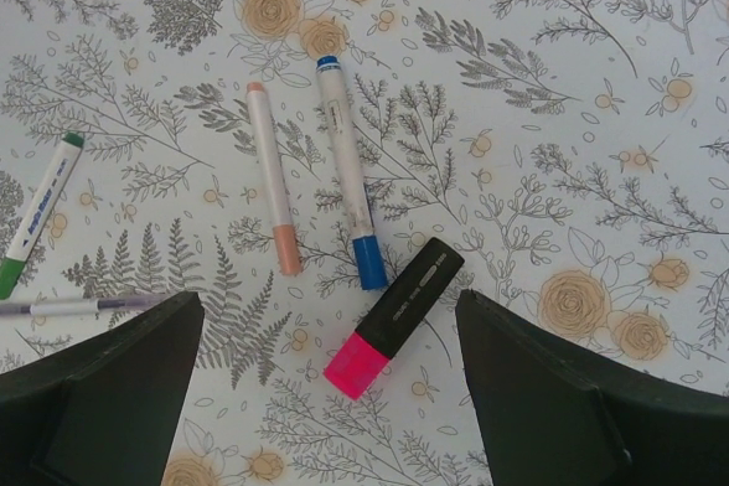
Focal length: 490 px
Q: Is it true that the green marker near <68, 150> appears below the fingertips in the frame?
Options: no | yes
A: no
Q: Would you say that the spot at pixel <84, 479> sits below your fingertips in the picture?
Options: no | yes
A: yes
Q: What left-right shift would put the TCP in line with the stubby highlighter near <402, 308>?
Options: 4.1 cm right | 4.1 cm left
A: 4.1 cm right
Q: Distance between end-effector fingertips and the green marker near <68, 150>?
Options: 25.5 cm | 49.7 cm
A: 25.5 cm
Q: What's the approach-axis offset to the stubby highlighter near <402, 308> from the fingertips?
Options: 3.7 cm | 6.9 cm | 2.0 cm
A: 6.9 cm
